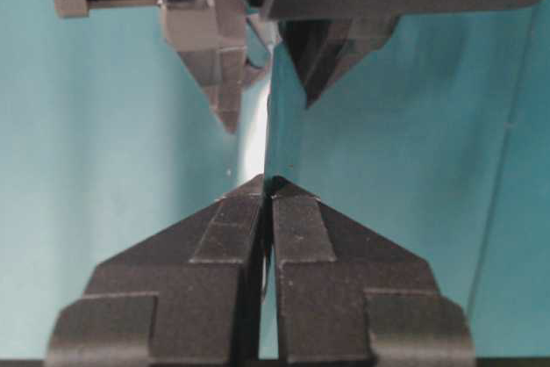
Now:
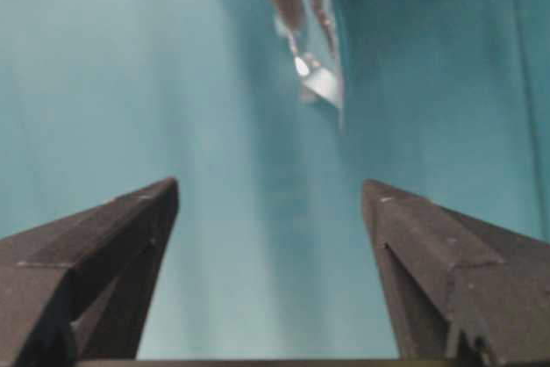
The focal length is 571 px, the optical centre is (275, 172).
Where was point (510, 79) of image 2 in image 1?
[470, 190]
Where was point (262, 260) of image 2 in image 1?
hidden
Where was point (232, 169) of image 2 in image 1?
[141, 223]
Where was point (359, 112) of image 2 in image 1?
hidden
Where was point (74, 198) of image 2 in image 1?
out of view
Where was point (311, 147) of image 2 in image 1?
hidden
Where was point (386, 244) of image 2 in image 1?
on the gripper
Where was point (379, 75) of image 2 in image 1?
[330, 158]
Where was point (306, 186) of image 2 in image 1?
hidden
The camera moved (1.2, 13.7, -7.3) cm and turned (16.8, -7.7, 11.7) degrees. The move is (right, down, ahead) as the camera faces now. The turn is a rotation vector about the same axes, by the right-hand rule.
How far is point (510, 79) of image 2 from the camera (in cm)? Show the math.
Same point in image 1: (470, 190)
Lens distortion: small
Without the rotation = (470, 190) rotated by (-16.8, 7.7, -11.7) degrees = (589, 316)
Parallax in y = 316 − 79 = 237 px
Pixels from centre = 316 − 172 = 144 px
Depth = (focal length × move down − pixels from centre × move ahead) ÷ parallax = (571 × 13.7 − 144 × (-7.3)) ÷ 237 = (7822.7 − (-1051.2)) ÷ 237 = 8873.9 ÷ 237 = 37.4 cm
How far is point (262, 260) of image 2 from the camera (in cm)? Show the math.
Same point in image 1: hidden, so can't triangulate
Depth by eye ≈ 38.9 cm
